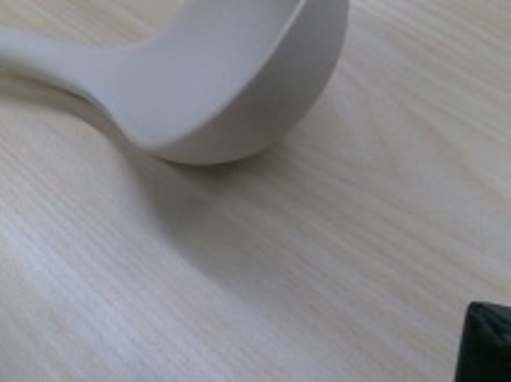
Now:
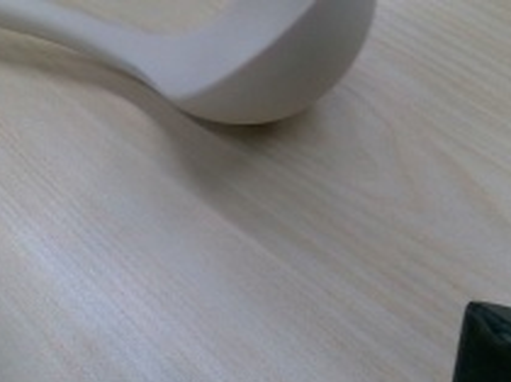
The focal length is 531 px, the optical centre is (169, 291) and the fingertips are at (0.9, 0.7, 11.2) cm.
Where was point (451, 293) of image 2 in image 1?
[433, 258]
